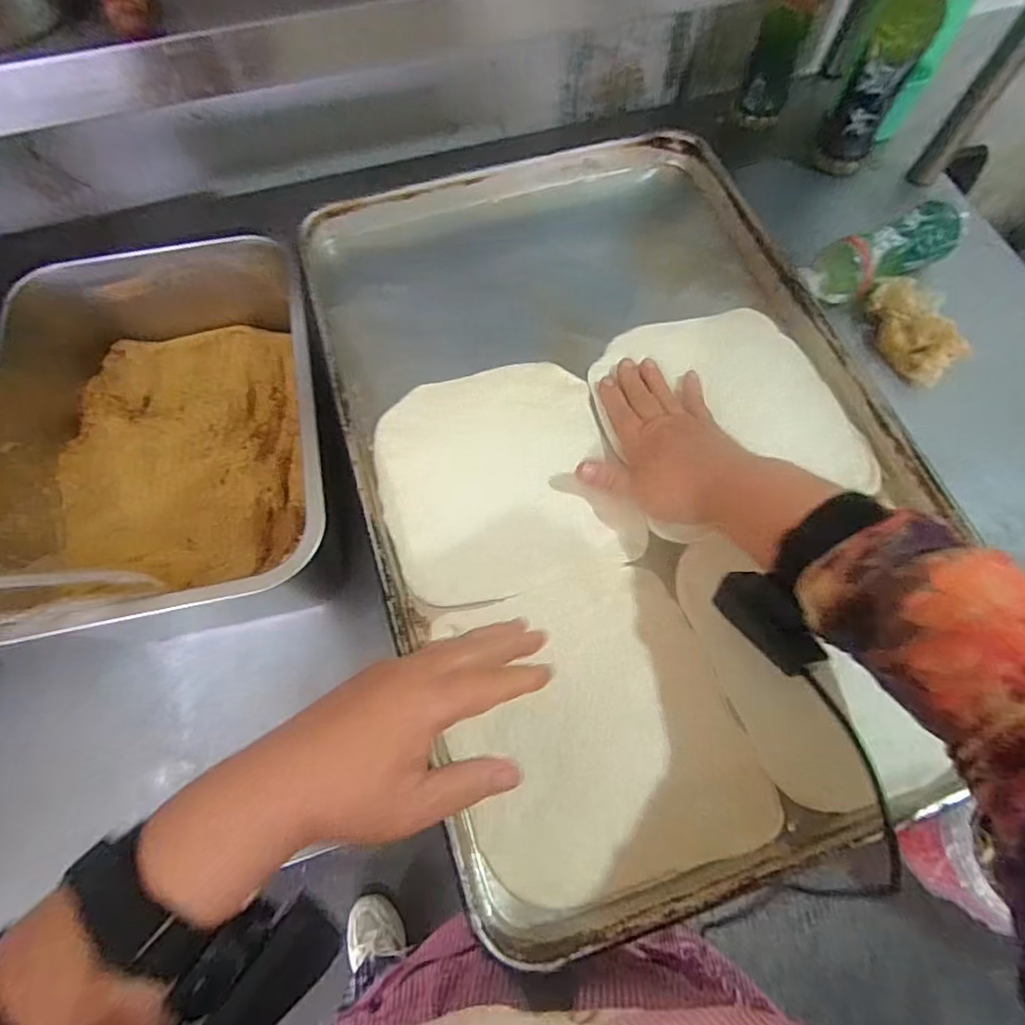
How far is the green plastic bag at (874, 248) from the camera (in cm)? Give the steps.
Endpoints: (806, 286), (967, 214)
Real span ≈ 20.3 cm
Span in pixels = √((967 − 806)² + (286 − 214)²) = 176 px
Focal length ≈ 570 px
Depth = focal length × real span / span in pixels = 570 × 20.3 / 176 = 65.7 cm
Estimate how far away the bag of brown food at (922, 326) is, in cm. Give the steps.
Endpoints: (871, 289), (948, 370)
Real span ≈ 12.6 cm
Span in pixels = √((948 − 871)² + (370 − 289)²) = 112 px
Depth = focal length × real span / span in pixels = 570 × 12.6 / 112 = 64.1 cm
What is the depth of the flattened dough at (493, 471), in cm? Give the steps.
Endpoints: (383, 516), (602, 451)
Real span ≈ 17.7 cm
Span in pixels = √((602 − 383)² + (516 − 451)²) = 228 px
Depth = focal length × real span / span in pixels = 570 × 17.7 / 228 = 44.2 cm
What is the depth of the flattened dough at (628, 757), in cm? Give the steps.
Endpoints: (540, 587), (639, 886)
Real span ≈ 20.7 cm
Span in pixels = √((639 − 540)² + (886 − 587)²) = 315 px
Depth = focal length × real span / span in pixels = 570 × 20.7 / 315 = 37.5 cm
